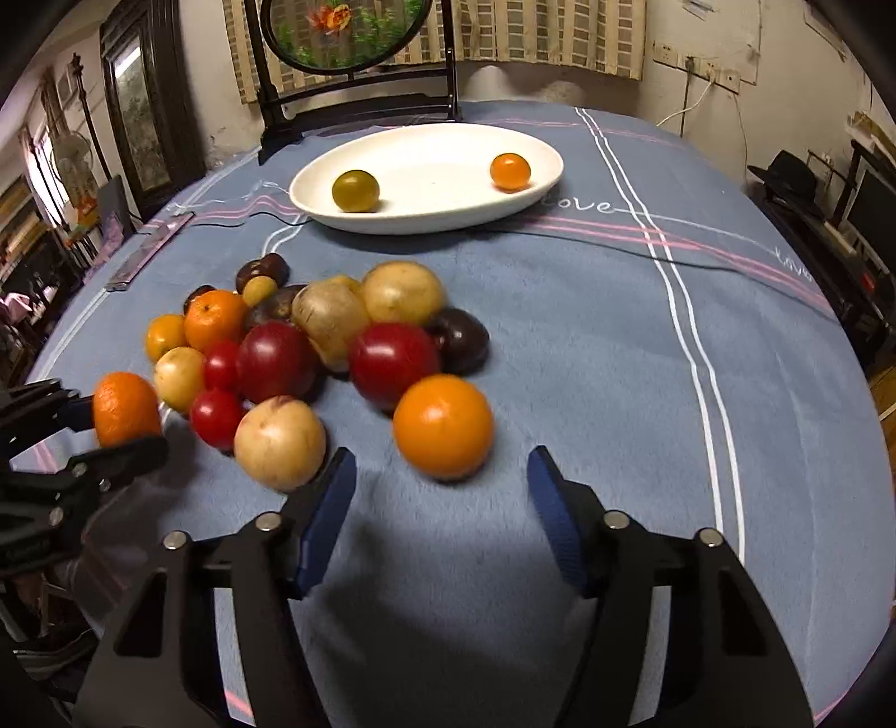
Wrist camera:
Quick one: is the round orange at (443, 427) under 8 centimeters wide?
yes

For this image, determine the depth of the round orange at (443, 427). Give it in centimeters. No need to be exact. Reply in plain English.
About 11 centimeters from the camera.

